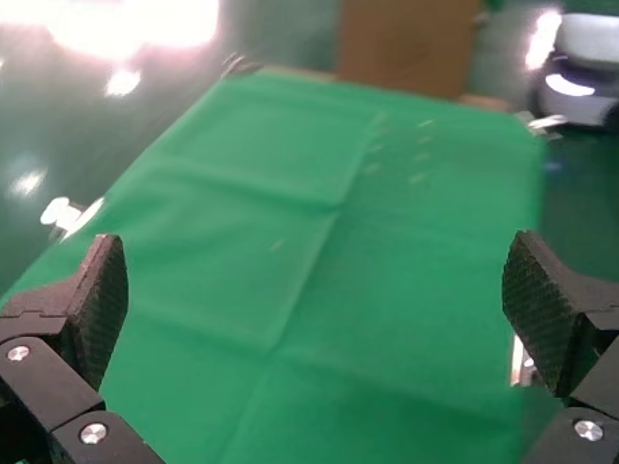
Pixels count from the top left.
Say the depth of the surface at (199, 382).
594 mm.
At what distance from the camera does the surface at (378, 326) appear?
669 mm.
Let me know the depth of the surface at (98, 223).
735 mm.
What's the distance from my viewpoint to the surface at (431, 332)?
671 mm.
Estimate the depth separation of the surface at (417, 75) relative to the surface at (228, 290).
867 mm.
